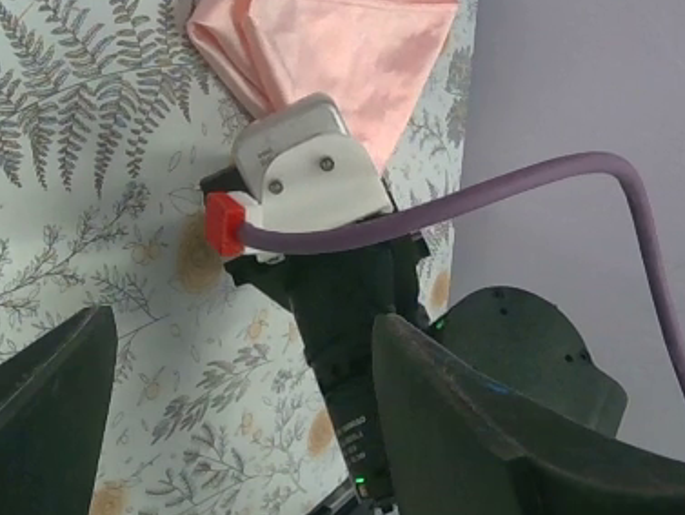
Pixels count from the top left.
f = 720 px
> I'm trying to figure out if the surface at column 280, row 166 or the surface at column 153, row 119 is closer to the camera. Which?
The surface at column 280, row 166.
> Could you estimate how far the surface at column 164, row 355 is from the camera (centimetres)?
Roughly 37.0 centimeters.
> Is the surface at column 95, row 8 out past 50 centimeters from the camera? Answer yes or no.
No.
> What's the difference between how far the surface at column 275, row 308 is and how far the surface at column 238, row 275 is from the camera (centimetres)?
Roughly 13.5 centimeters.
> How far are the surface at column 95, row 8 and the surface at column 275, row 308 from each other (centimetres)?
Roughly 22.4 centimeters.
